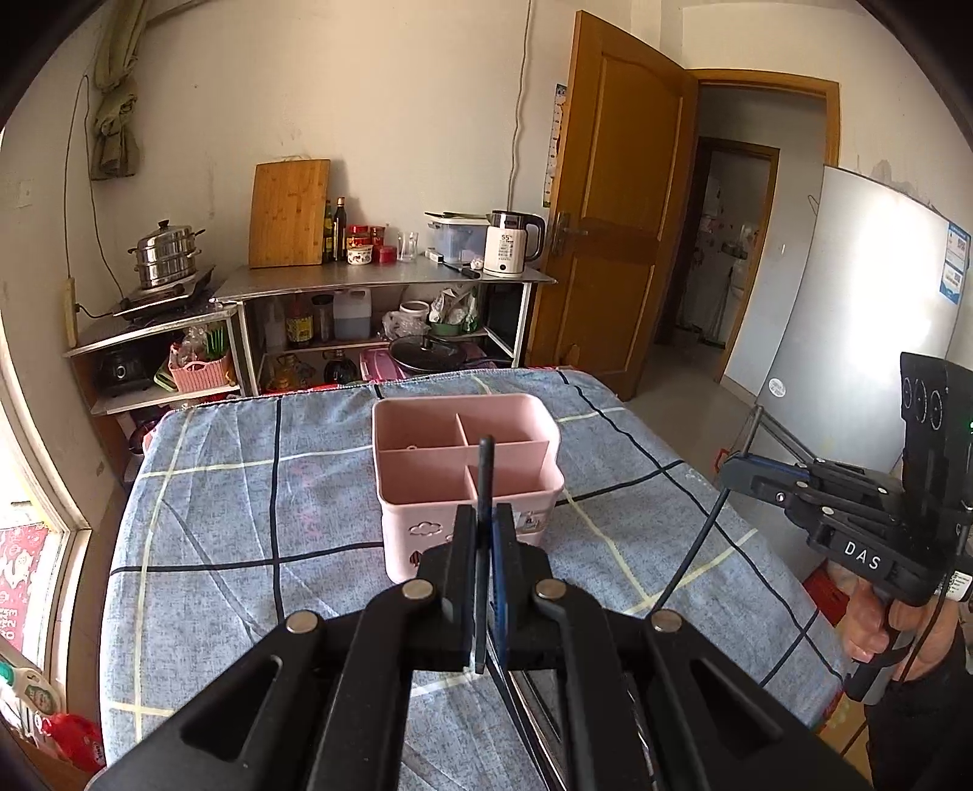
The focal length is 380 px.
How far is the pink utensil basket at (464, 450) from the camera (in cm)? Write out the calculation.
Physical size ~ 15.2 cm
Edges: (376, 491), (562, 476)
Size in pixels = sqrt((562 - 376)**2 + (491 - 476)**2) = 187 px
Depth = focal length * physical size / size in pixels = 380 * 15.2 / 187 = 30.9 cm
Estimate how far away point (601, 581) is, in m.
0.328
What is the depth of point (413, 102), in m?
1.095
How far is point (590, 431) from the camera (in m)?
0.543
